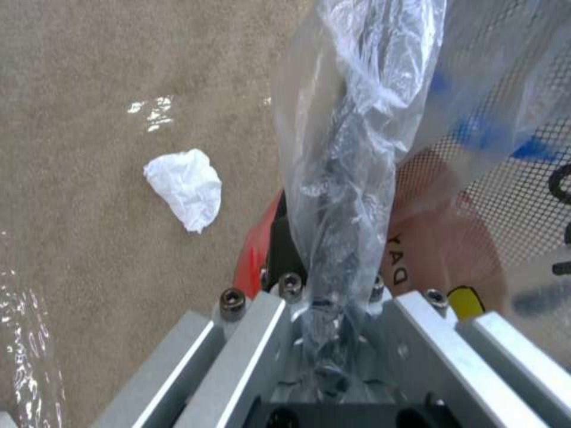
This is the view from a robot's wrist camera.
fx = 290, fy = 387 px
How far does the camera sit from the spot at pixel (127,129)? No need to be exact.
44 centimetres
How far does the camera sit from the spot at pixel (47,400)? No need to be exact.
34 centimetres
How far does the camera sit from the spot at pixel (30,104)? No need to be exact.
40 centimetres
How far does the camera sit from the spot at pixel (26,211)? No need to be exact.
37 centimetres
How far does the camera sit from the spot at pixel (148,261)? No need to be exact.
42 centimetres
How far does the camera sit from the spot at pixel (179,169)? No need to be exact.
43 centimetres
